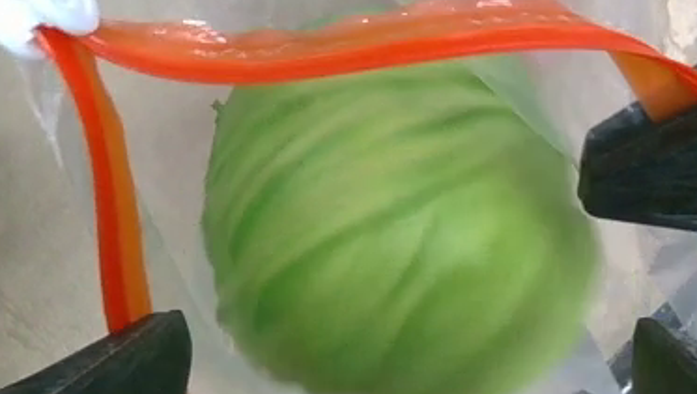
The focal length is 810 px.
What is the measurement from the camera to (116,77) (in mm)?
304

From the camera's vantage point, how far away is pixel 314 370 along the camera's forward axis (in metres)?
0.163

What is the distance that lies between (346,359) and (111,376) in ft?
0.179

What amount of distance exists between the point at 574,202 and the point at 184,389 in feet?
0.270

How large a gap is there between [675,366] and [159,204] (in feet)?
0.749

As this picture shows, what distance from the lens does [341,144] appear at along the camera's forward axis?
0.157 meters

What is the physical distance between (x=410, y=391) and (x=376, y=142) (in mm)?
50

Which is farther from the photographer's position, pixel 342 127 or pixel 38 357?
pixel 38 357

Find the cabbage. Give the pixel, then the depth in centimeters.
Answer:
(393, 232), 15.3 centimeters

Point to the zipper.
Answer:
(355, 42)

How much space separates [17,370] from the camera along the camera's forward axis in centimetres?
30.1

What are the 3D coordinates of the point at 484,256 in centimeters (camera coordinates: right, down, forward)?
(2.6, 1.1, 15.3)

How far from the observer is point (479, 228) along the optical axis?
0.152 meters

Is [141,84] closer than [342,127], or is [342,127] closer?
[342,127]

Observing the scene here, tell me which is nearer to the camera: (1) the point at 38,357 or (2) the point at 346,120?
(2) the point at 346,120

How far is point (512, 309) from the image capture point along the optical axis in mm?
155

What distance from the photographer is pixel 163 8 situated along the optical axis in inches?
12.08

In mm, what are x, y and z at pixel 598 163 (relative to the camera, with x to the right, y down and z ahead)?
(45, -6, 139)

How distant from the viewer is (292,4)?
1.040ft
